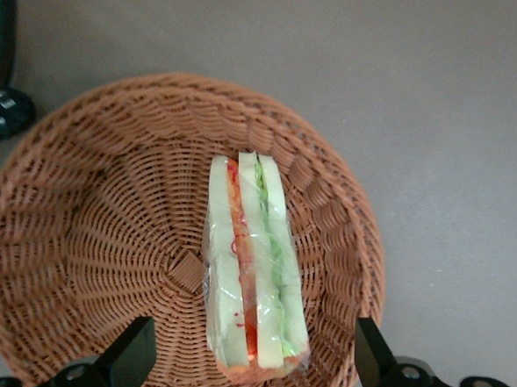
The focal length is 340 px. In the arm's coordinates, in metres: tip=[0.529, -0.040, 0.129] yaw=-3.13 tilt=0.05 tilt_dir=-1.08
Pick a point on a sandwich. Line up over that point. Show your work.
Sandwich: pixel (256, 326)
Spot straight below the gripper: (263, 298)
Error right in the image: about -0.003 m
Error up in the image: about -0.015 m
Image right, in the arm's axes = (cos(yaw), sin(yaw)) = (cos(-3.13), sin(-3.13)) = (-1.000, -0.012)
Image up, in the arm's axes = (-sin(yaw), cos(yaw)) = (0.012, -1.000)
Move = error right * image right + error up * image up = -0.003 * (-1.000, -0.012) + (-0.015) * (0.012, -1.000) = (0.003, 0.015) m
New position = tip + move = (0.529, -0.040) + (0.003, 0.015) = (0.532, -0.025) m
Distance to move = sqrt(0.003^2 + 0.015^2) = 0.015 m
Lined up already (within 0.02 m)? 0.015 < 0.02, so yes
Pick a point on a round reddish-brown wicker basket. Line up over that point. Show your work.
Round reddish-brown wicker basket: pixel (104, 184)
Spot straight below the gripper: (263, 298)
Error right in the image: about -0.135 m
Error up in the image: about 0.065 m
Image right, in the arm's axes = (cos(yaw), sin(yaw)) = (cos(-3.13), sin(-3.13)) = (-1.000, -0.012)
Image up, in the arm's axes = (-sin(yaw), cos(yaw)) = (0.012, -1.000)
Move = error right * image right + error up * image up = -0.135 * (-1.000, -0.012) + 0.065 * (0.012, -1.000) = (0.136, -0.063) m
New position = tip + move = (0.529, -0.040) + (0.136, -0.063) = (0.665, -0.103) m
Distance to move = sqrt(0.136^2 + (-0.063)^2) = 0.150 m
Lined up already (within 0.02 m)? 0.150 >= 0.02, so no
